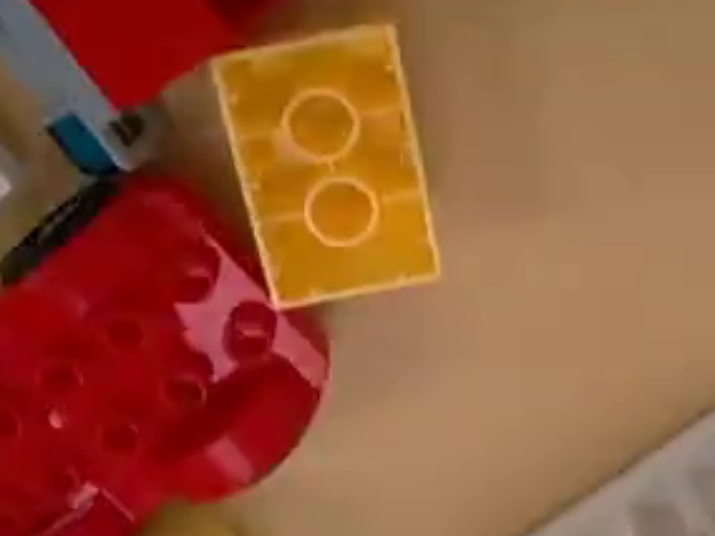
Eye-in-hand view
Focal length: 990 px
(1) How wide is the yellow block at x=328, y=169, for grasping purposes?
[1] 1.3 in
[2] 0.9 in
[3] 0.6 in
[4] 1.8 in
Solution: [1]
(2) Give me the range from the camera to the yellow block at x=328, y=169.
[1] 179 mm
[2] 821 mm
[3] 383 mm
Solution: [1]
